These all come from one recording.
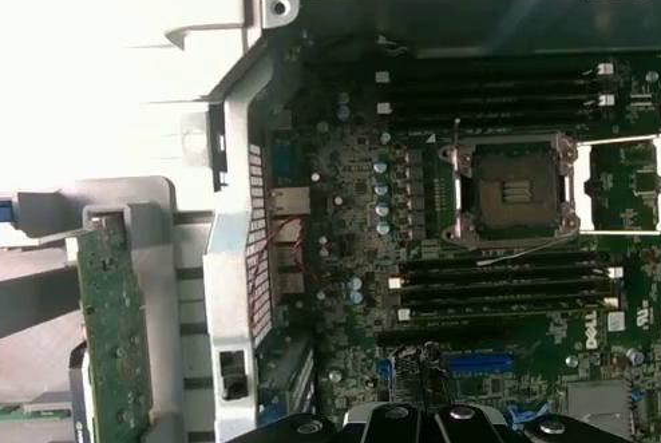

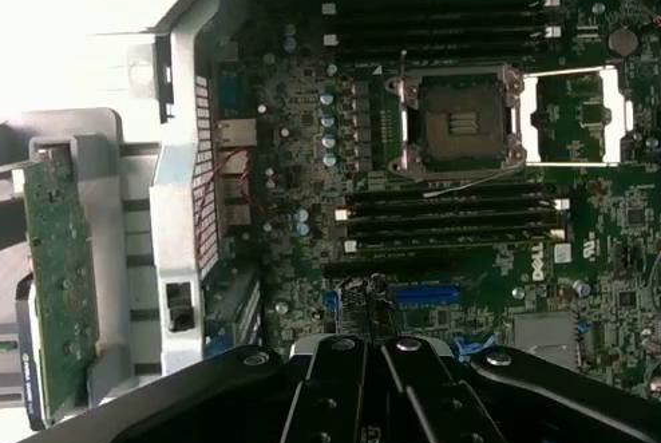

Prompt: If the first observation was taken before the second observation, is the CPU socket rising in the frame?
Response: yes

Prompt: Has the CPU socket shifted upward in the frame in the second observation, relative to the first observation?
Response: yes

